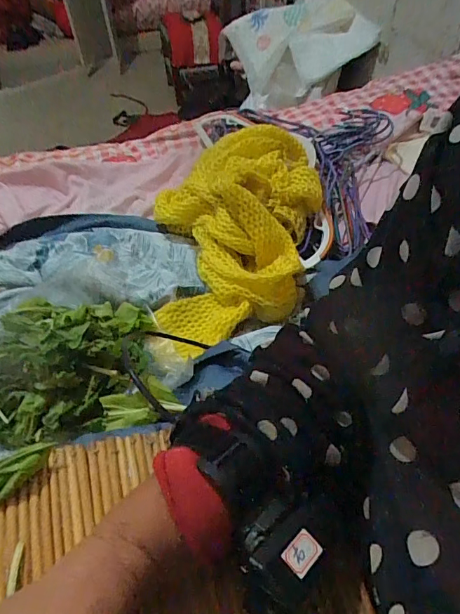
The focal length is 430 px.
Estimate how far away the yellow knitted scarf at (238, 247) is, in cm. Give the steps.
Edges: (229, 133), (229, 337)
Physical span ≈ 26.2 cm
Span in pixels = 337 - 133 = 204 px
Distance from the camera = focal length * physical span / span in pixels = 430 * 26.2 / 204 = 55.2 cm
